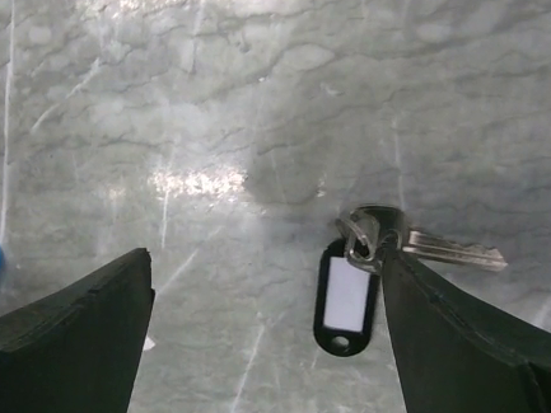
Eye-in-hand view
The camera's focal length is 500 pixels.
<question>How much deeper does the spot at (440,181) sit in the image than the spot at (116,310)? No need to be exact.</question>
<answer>About 0.04m.</answer>
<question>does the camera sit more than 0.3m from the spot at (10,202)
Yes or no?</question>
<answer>no</answer>
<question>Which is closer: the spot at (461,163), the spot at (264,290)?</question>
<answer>It's the spot at (461,163).</answer>
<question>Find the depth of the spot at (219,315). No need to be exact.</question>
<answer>Roughly 0.21m from the viewpoint.</answer>
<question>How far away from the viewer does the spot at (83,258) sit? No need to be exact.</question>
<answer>0.22m or so.</answer>
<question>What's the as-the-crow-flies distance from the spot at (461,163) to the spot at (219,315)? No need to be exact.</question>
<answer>Somewhere around 0.11m.</answer>
